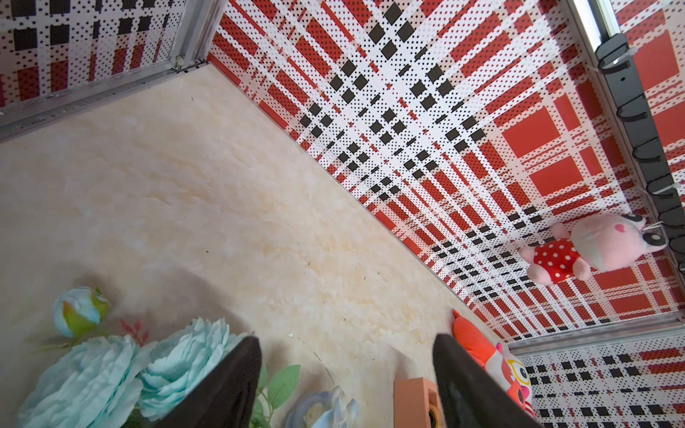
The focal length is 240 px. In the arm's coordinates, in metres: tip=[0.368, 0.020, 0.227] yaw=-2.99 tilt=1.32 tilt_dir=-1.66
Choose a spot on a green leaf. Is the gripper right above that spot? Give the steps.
Green leaf: pixel (284, 382)
Spot straight below the gripper: (180, 406)
Error right in the image ≈ 0.095 m
Error up in the image ≈ 0.027 m
Image right, in the arm's axes = (cos(yaw), sin(yaw)) = (cos(-2.99), sin(-2.99)) = (-0.989, -0.151)
Image up, in the arm's axes = (-sin(yaw), cos(yaw)) = (0.151, -0.989)
Move = error right × image right + error up × image up = 0.095 × (-0.989, -0.151) + 0.027 × (0.151, -0.989) = (-0.090, -0.041) m
Target = tip + move = (0.368, 0.020) + (-0.090, -0.041) = (0.278, -0.021) m
Length of the move = √((-0.090)² + (-0.041)²) = 0.099 m
Lined up (within 0.02 m)? 0.099 ≥ 0.02, so no
